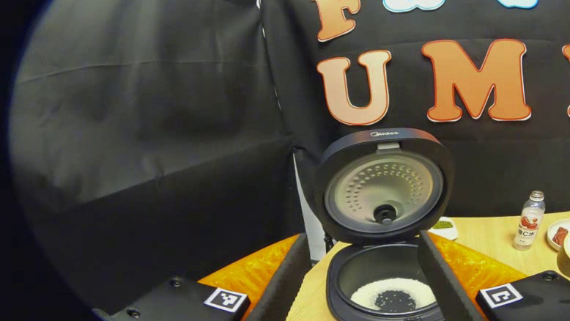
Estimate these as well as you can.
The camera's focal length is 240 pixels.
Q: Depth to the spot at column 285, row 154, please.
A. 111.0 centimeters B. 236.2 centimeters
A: A
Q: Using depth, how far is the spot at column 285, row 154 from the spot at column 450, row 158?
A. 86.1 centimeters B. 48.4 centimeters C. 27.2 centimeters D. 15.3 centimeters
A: A
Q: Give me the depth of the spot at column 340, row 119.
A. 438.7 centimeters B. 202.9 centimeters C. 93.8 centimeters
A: C
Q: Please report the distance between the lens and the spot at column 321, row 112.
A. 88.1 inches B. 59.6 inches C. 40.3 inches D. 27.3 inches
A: C
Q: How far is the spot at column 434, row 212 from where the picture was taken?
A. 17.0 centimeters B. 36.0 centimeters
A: B
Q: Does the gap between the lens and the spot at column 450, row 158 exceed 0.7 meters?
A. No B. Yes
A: A
